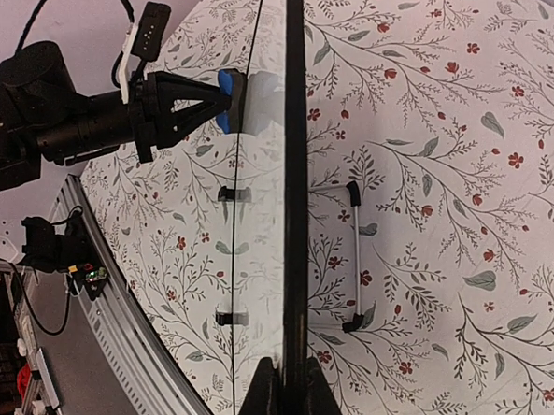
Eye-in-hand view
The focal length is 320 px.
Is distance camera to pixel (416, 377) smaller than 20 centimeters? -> nope
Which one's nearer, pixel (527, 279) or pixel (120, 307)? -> pixel (527, 279)
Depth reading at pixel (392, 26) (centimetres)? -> 34.0
